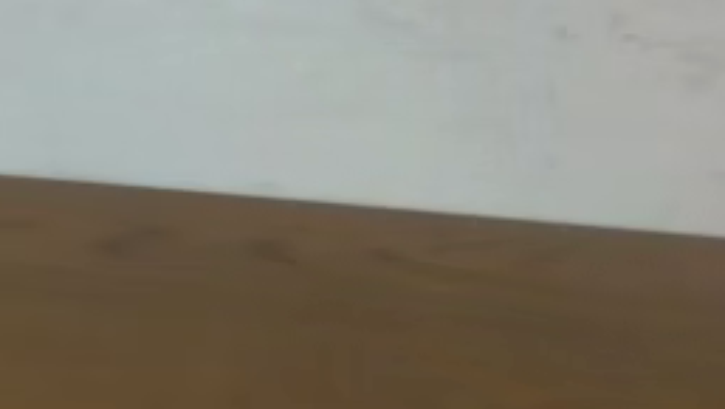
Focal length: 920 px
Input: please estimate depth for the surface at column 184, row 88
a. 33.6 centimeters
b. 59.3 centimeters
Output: b.
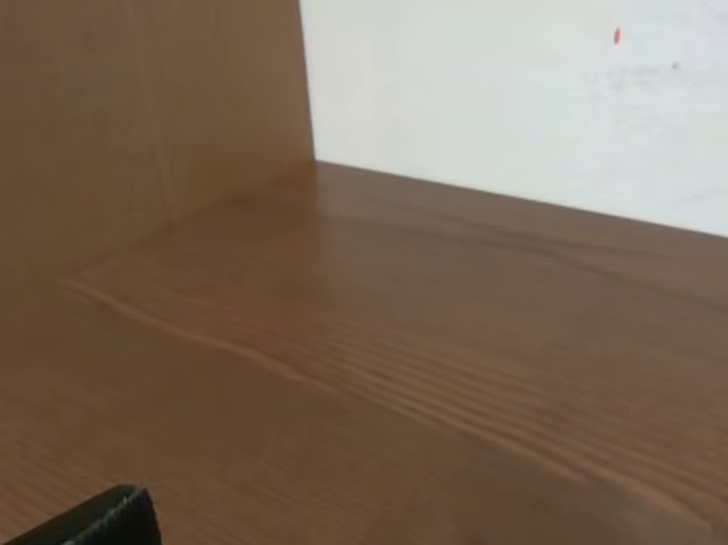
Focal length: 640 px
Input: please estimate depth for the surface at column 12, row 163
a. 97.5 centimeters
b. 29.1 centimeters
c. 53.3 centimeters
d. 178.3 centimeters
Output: c.
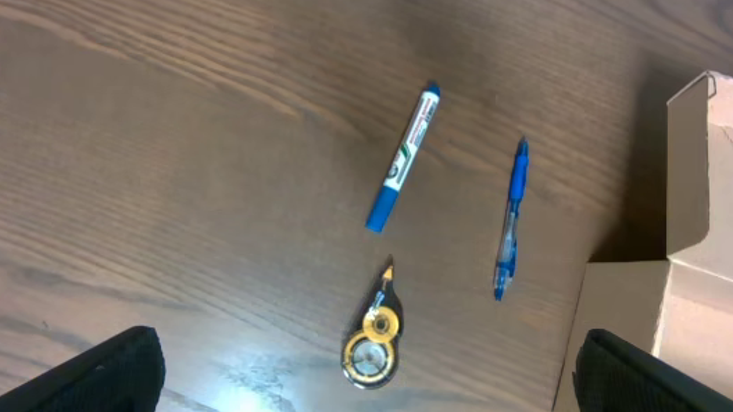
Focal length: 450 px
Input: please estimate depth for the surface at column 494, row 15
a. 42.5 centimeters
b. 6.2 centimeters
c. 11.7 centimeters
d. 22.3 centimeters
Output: a.
